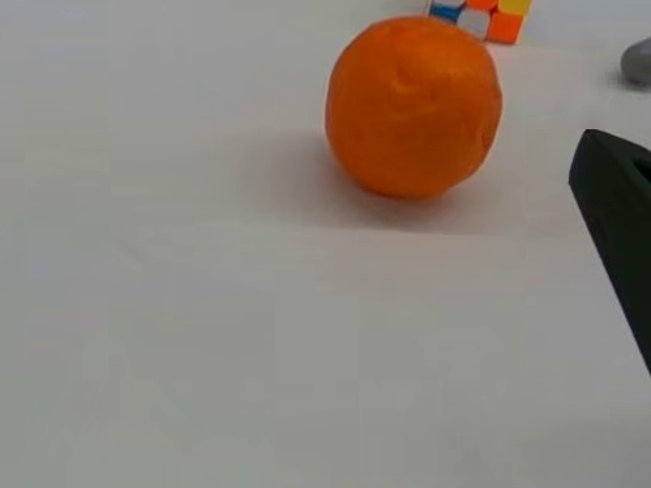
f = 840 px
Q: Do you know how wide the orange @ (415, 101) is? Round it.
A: 3 inches.
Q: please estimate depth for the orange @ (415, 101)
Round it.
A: 13 inches.
